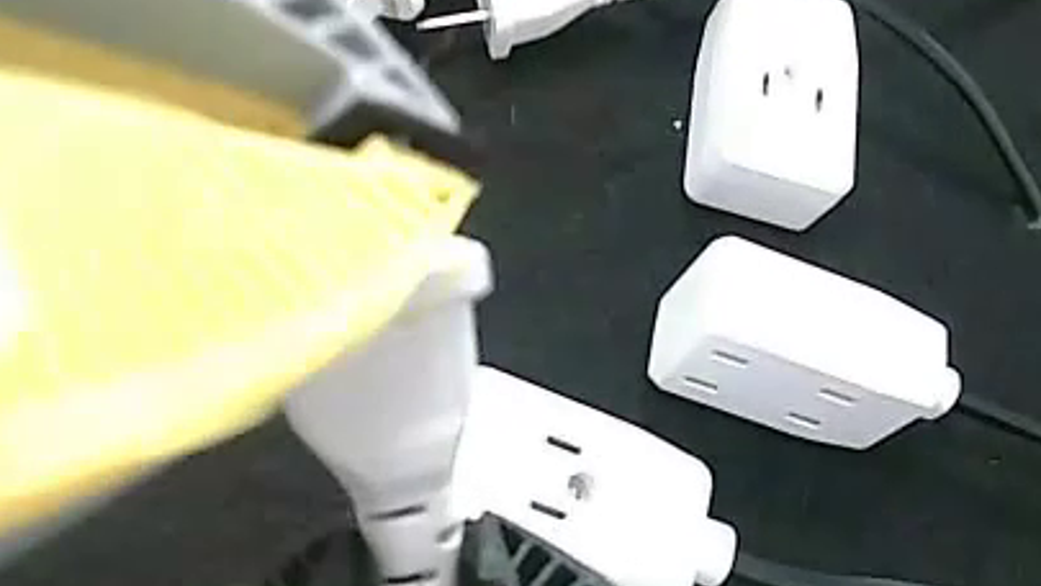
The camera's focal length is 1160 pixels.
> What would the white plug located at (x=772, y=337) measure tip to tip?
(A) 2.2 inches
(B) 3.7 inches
(A) 2.2 inches
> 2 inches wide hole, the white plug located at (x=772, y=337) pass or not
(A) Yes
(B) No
(A) Yes
